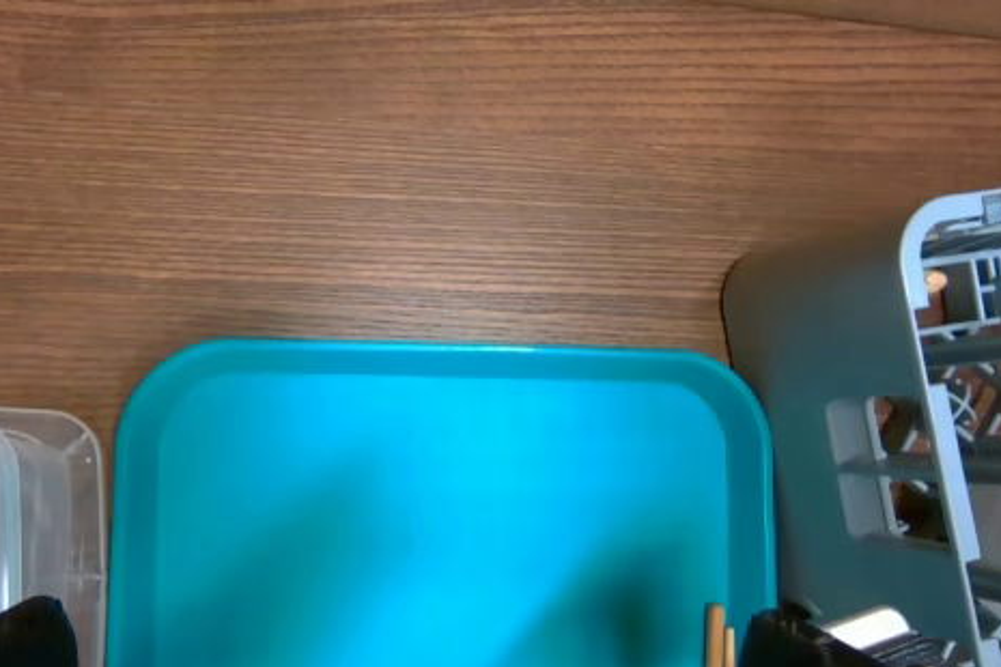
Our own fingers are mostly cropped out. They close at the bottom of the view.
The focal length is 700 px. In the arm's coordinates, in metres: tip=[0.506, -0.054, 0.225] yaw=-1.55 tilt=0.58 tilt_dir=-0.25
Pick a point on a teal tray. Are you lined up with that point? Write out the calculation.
Teal tray: at (438, 528)
Where the gripper would land: (318, 510)
Offset right in the picture: about 0.055 m
Offset up in the picture: about -0.008 m
Picture right, in the arm's axes = (cos(yaw), sin(yaw)) = (cos(-1.55), sin(-1.55)) = (0.021, -1.000)
Picture up, in the arm's axes = (-sin(yaw), cos(yaw)) = (1.000, 0.021)
Move = offset right * picture right + offset up * picture up = 0.055 * (0.021, -1.000) + (-0.008) * (1.000, 0.021) = (-0.007, -0.055) m
Goal = tip + move = (0.506, -0.054) + (-0.007, -0.055) = (0.499, -0.109) m
Distance to move = sqrt((-0.007)^2 + (-0.055)^2) = 0.055 m
Lined up (within 0.02 m)? 0.055 >= 0.02, so no
